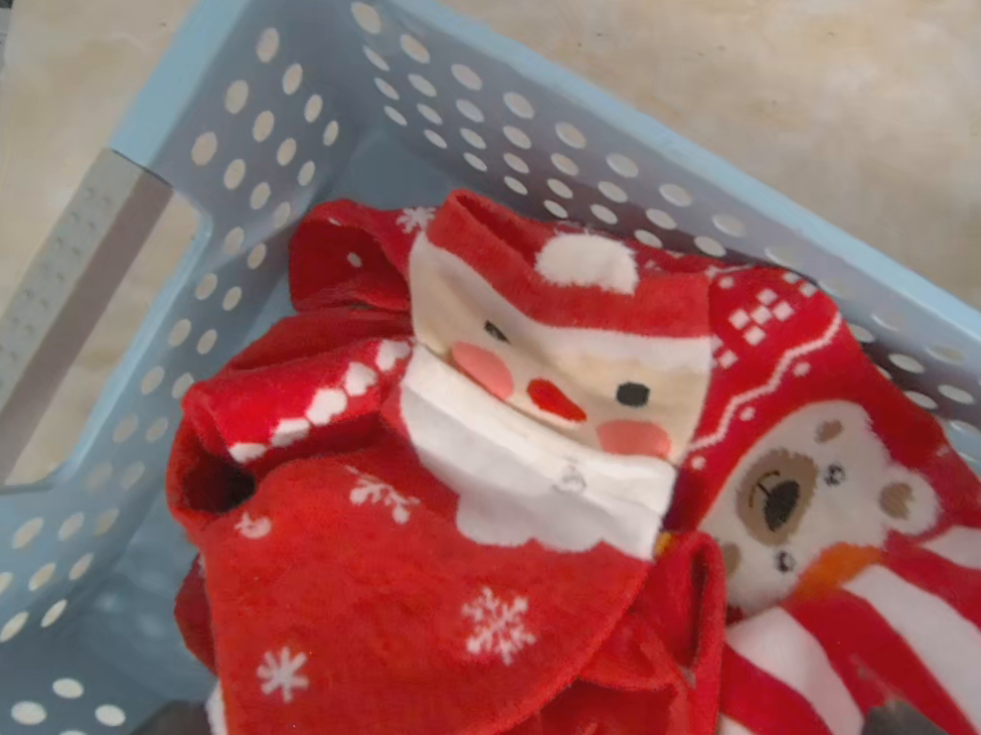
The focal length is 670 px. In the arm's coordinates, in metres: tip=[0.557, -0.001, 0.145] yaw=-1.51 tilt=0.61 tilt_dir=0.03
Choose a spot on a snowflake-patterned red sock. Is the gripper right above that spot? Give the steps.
Snowflake-patterned red sock: at (414, 645)
Where the gripper would land: (512, 639)
Offset right in the picture ≈ -0.019 m
Offset up in the picture ≈ -0.002 m
Picture right, in the arm's axes = (cos(yaw), sin(yaw)) = (cos(-1.51), sin(-1.51)) = (0.061, -0.998)
Picture up, in the arm's axes = (-sin(yaw), cos(yaw)) = (0.998, 0.061)
Move = offset right * picture right + offset up * picture up = -0.019 * (0.061, -0.998) + (-0.002) * (0.998, 0.061) = (-0.003, 0.019) m
Goal = tip + move = (0.557, -0.001) + (-0.003, 0.019) = (0.554, 0.018) m
Length of the move = sqrt((-0.003)^2 + 0.019^2) = 0.019 m
Lined up (within 0.02 m)? 0.019 < 0.02, so yes
